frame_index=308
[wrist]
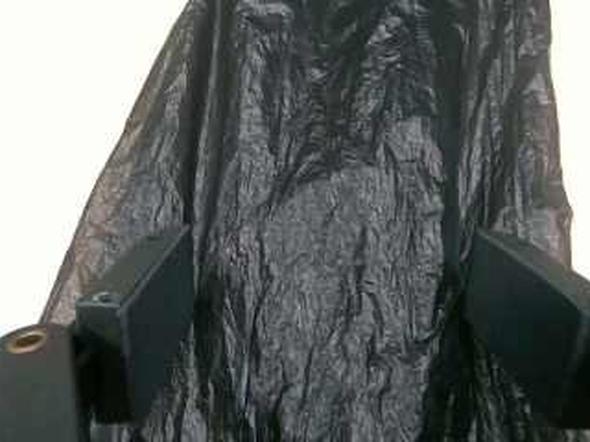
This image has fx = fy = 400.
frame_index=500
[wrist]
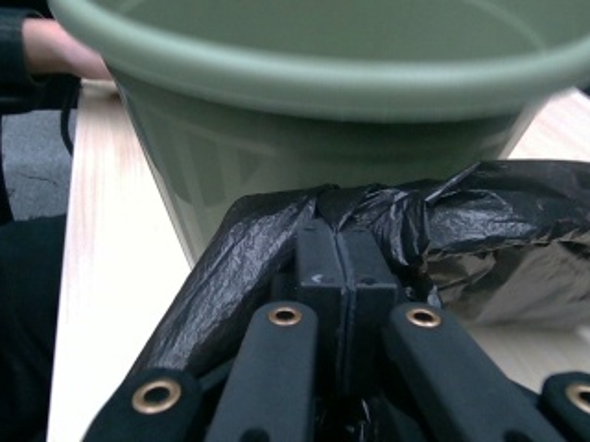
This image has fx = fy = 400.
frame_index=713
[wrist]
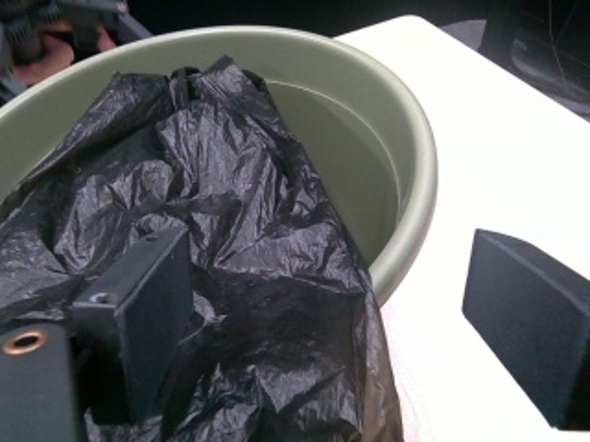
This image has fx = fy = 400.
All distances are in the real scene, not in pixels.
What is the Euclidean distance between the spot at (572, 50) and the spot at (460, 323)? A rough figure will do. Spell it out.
one hundred fifty-nine centimetres

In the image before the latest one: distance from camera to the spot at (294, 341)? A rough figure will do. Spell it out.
six centimetres

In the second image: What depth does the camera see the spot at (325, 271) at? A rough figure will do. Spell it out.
eight centimetres

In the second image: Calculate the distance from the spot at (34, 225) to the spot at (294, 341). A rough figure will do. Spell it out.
forty-five centimetres

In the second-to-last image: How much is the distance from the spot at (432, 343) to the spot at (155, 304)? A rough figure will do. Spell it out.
twenty-four centimetres

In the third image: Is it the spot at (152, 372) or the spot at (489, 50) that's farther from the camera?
the spot at (489, 50)

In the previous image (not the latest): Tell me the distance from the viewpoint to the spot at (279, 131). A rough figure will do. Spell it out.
thirteen centimetres

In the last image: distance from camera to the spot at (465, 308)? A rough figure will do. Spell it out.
ten centimetres

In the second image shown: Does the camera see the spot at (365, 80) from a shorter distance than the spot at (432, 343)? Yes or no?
no

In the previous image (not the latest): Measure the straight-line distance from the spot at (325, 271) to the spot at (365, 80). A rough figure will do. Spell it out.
six centimetres

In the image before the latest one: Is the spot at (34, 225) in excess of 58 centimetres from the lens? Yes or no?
no

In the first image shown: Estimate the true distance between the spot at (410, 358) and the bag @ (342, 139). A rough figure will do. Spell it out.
six centimetres

